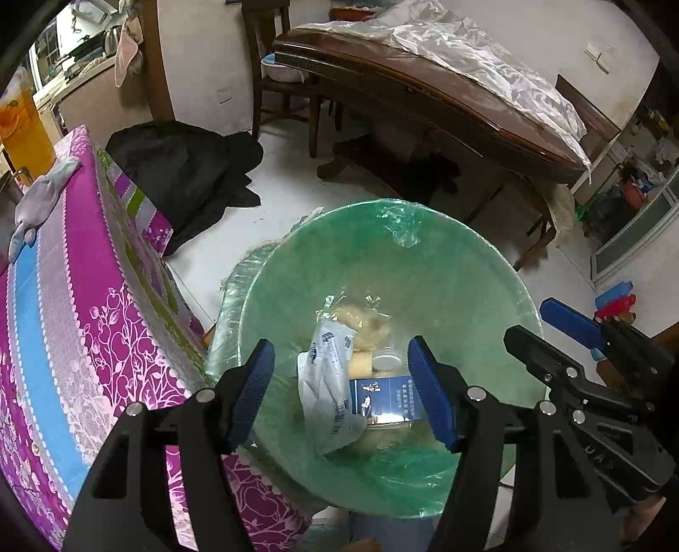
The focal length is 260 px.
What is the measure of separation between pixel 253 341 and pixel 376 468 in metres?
0.159

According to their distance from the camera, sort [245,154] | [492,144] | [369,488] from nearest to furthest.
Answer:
[369,488]
[492,144]
[245,154]

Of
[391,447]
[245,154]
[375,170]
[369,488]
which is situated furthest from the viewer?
[245,154]

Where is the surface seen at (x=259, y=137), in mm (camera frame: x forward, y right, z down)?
(1382, -517, -888)

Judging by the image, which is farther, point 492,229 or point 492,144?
point 492,229

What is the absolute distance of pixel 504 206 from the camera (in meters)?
1.368

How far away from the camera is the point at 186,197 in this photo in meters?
0.910

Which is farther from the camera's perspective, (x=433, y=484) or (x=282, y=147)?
(x=282, y=147)

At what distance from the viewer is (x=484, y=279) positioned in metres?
0.224

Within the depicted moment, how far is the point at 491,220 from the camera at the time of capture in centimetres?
128.2

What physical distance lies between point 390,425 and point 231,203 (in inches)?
45.06

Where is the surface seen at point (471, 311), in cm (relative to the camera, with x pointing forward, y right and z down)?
(25.0, 13.7, 3.3)

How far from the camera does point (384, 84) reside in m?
0.403

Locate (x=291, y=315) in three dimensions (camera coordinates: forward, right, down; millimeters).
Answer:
(225, -45, 31)

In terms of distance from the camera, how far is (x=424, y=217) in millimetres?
217

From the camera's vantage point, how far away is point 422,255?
0.244 metres

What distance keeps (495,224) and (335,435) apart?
1.450 metres

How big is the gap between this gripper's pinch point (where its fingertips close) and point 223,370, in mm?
87

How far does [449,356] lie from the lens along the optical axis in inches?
10.64

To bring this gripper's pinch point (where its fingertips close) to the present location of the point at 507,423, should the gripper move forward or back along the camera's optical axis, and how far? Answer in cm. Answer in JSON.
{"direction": "back", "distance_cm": 7.2}

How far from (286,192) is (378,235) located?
1.069m

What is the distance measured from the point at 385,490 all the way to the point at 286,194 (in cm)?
121.4

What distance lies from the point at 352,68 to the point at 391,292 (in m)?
0.479

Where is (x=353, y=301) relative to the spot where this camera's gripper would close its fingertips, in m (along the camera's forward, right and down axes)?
(0.177, 0.013, -0.010)

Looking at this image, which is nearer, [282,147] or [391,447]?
[391,447]

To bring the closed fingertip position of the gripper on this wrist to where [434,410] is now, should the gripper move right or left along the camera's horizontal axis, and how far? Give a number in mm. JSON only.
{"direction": "right", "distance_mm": 33}

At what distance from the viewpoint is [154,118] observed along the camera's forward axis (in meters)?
0.967
